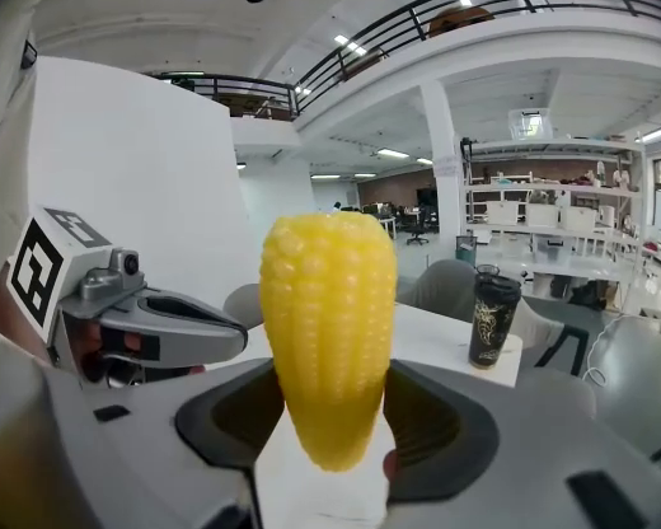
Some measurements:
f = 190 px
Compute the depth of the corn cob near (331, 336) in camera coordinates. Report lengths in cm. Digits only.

7

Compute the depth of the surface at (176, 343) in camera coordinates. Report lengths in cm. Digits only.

10

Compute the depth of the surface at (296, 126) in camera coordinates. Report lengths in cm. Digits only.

303

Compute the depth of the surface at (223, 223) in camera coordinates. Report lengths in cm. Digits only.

118

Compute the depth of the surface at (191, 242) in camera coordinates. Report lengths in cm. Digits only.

102

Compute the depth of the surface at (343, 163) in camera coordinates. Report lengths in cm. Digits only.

510

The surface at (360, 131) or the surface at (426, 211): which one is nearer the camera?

surface at (360, 131)

